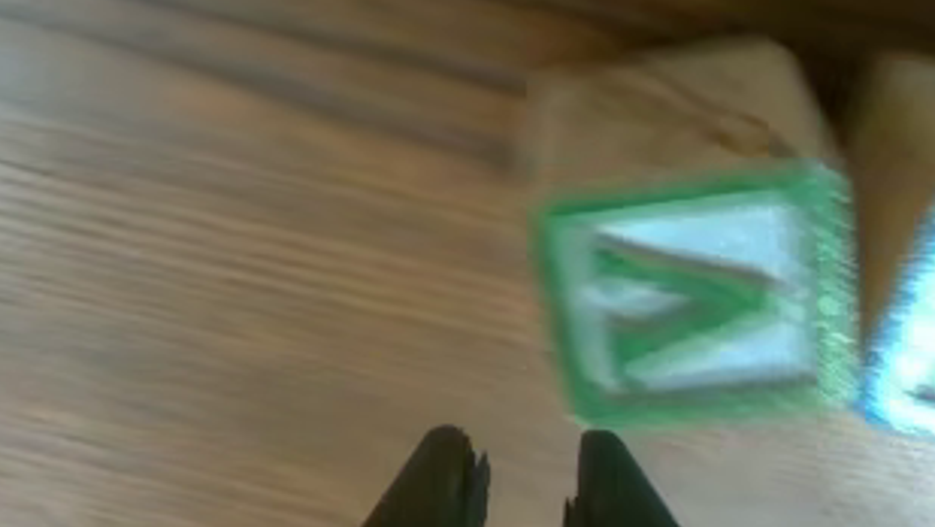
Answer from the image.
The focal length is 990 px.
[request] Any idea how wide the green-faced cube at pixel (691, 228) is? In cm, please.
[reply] 2.8 cm.
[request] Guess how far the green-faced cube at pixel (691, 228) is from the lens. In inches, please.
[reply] 3.6 in.
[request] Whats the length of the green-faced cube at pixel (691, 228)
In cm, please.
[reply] 4.0 cm.
